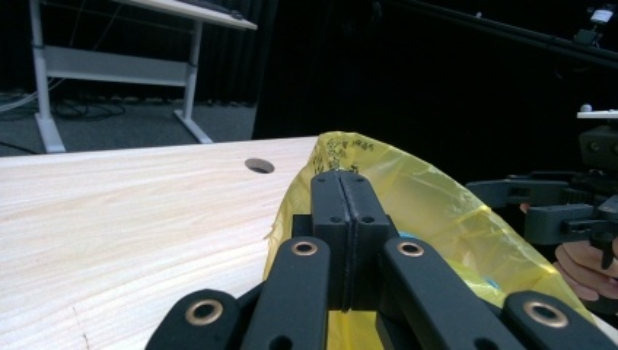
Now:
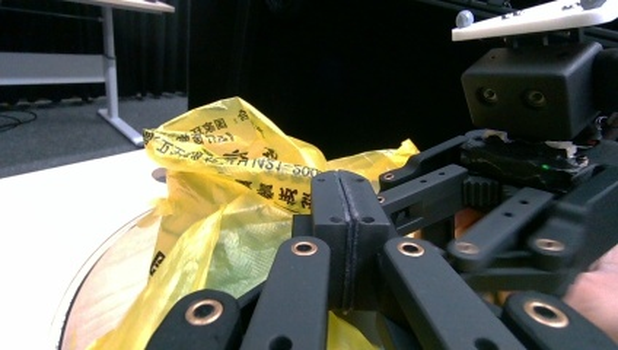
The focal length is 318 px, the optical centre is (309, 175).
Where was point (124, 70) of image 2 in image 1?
[202, 78]
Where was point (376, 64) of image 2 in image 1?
[444, 94]
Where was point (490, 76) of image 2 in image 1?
moved
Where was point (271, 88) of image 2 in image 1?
[335, 106]
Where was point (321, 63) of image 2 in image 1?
[388, 87]
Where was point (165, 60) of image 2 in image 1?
[237, 72]
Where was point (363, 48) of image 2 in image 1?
[432, 77]
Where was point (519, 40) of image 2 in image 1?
moved
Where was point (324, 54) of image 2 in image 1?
[392, 79]
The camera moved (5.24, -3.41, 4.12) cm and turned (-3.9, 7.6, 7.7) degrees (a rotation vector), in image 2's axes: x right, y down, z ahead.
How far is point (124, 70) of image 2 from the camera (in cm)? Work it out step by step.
Match in image 1: (202, 78)
Lens distortion: small
Without the rotation = (202, 78) rotated by (3.9, -7.6, -7.7) degrees = (135, 67)
Disparity in x = 135 − 124 = 11 px
Pixels from centre = 135 − 309 = -174 px
Depth = (focal length × move right − pixels from centre × move ahead) / disparity = (318 × 5.24 − (-174) × 4.12) / 11 = (1666.32 − (-716.88)) / 11 = 2383.2 / 11 = 216.7 cm
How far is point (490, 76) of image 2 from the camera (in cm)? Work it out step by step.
Match in image 1: it moved, so can't triangulate
Depth by eye ≈ 13.7 cm
